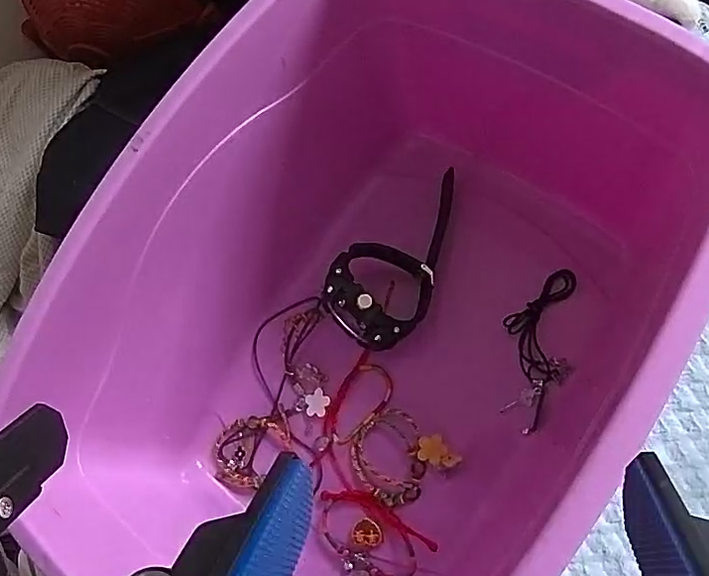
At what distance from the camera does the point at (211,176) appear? The point at (211,176) sits about 12.7 inches away.
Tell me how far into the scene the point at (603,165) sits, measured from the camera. It's about 13.1 inches away.
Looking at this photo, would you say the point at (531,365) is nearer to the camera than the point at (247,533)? No.
